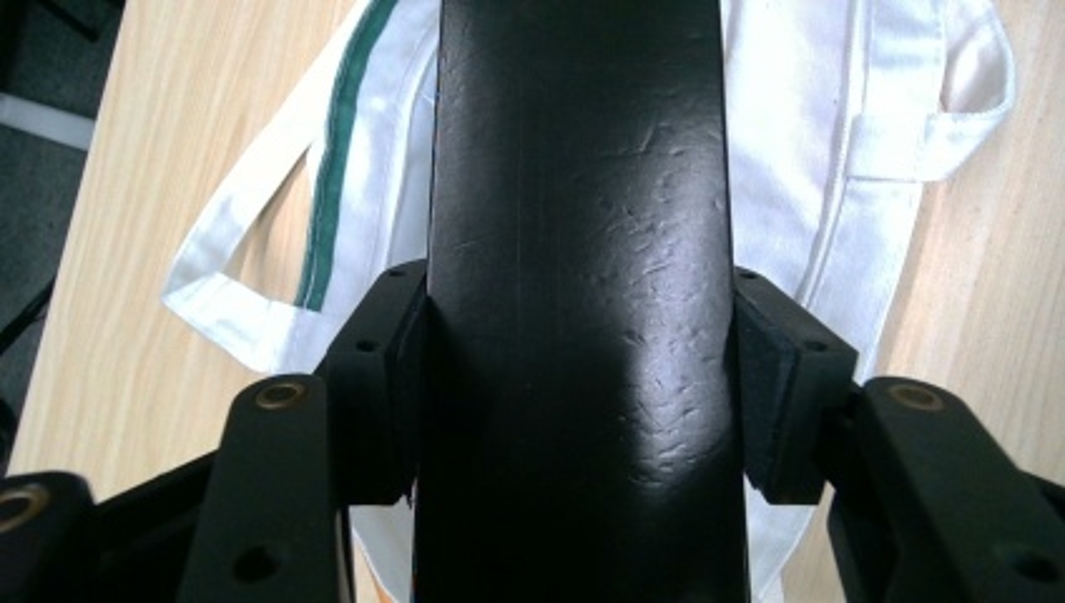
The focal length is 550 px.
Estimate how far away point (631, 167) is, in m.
0.095
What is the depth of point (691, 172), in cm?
9.4
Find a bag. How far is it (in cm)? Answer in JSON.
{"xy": [815, 139], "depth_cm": 21.6}
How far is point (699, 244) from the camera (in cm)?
9.3
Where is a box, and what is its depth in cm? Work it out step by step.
Location: (578, 227)
Endpoints: (433, 301), (732, 301)
Apparent span = 732 - 433 = 299 px
True span ≈ 5.0 cm
Distance from the camera = focal length * true span / apparent span = 550 * 5.0 / 299 = 9.2 cm
